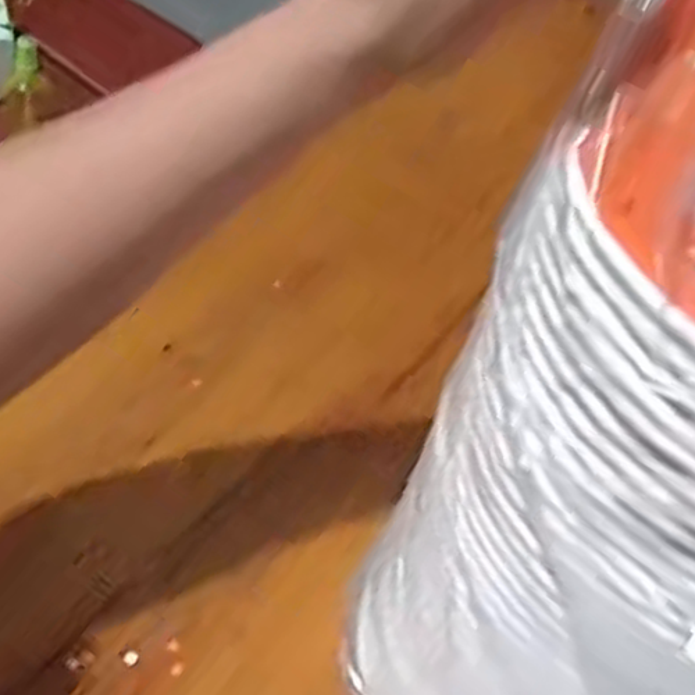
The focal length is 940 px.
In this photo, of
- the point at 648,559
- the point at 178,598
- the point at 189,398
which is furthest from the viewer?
the point at 189,398

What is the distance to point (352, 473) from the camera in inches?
21.72

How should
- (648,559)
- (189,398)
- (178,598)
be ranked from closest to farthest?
(648,559) < (178,598) < (189,398)

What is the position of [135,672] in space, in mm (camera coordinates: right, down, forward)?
(-100, 148, 456)

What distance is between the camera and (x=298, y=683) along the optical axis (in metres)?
0.469

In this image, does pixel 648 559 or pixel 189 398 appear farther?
pixel 189 398

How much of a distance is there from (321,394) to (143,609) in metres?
0.164

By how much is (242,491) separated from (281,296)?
5.43 inches

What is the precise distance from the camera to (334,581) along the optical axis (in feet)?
1.653

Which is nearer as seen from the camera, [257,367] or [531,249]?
[531,249]

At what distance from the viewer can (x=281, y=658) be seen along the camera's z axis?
0.476 meters

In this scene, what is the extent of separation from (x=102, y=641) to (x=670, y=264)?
0.342 meters

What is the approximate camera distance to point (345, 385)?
23.01 inches

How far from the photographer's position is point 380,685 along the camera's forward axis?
45.3 centimetres

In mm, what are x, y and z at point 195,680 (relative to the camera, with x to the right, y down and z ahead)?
(-73, 152, 460)

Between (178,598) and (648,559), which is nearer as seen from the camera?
(648,559)

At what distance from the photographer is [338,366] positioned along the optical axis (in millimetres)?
593

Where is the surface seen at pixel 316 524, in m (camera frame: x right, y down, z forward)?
(-0.019, 0.093, 0.528)

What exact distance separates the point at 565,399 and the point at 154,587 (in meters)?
0.286

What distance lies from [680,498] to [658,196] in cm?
7.0

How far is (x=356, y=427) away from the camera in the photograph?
1.867 feet

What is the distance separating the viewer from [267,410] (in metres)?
0.559

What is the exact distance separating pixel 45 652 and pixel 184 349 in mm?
183
